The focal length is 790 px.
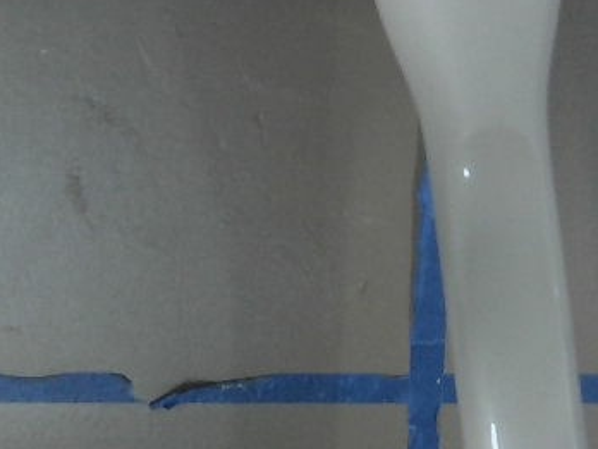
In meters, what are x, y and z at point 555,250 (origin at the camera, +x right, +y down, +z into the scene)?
(0.050, 0.005, 0.151)

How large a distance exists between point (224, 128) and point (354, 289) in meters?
0.056

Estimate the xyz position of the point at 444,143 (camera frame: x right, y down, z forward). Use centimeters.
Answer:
(2.8, -1.5, 14.9)

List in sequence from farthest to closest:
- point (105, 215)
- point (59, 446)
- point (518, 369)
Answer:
point (59, 446), point (105, 215), point (518, 369)

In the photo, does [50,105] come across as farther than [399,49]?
Yes

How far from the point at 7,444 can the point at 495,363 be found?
15.8 centimetres

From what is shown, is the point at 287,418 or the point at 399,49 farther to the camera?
the point at 287,418

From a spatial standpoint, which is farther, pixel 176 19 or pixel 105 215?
pixel 105 215

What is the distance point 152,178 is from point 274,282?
4.2cm

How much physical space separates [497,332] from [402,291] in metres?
0.069

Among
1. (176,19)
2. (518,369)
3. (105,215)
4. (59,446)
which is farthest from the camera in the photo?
(59,446)

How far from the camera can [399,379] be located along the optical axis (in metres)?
0.227

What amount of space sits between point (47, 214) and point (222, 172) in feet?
0.156

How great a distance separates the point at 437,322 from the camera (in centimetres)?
21.9

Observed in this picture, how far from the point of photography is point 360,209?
20.9 cm

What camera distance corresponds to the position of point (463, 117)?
5.76 inches

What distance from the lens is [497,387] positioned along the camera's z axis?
14.9 centimetres

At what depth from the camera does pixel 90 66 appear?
0.201m

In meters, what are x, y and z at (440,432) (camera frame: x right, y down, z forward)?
(0.042, 0.061, 0.232)

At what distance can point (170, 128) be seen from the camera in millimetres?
205

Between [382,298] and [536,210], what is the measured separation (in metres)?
0.077

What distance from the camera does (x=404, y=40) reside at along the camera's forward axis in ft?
0.478

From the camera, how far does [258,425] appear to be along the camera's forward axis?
0.236m
